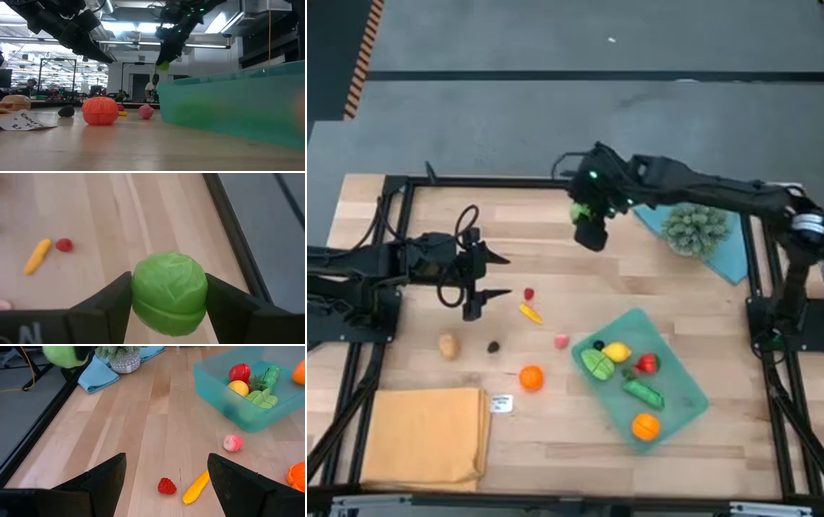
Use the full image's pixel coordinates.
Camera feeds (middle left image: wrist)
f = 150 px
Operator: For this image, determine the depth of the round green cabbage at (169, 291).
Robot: 3.3 in
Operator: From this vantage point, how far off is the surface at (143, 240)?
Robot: 11.1 in
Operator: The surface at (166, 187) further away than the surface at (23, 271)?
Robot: Yes
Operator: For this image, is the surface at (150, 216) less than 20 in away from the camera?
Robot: Yes
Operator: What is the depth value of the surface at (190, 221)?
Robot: 11.8 in
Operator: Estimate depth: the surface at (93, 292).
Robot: 10.0 in
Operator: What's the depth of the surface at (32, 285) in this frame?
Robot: 9.9 in
